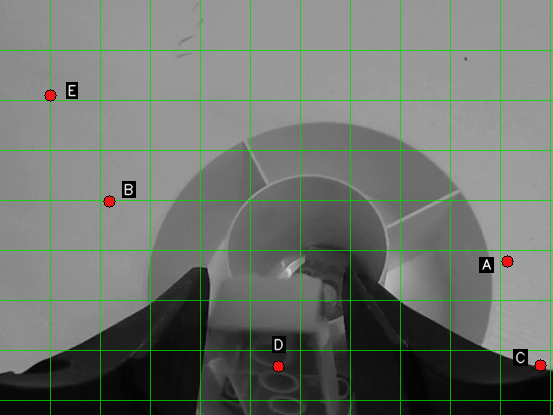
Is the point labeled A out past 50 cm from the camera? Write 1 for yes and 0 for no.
0

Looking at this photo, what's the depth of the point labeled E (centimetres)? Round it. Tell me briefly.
The camera is 39 cm from the point labeled E.

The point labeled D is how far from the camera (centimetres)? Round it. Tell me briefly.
It's roughly 14 cm from the lens.

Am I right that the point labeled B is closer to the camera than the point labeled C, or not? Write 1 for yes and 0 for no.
0

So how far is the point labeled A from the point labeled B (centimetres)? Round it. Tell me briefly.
Around 27 cm, point to point.

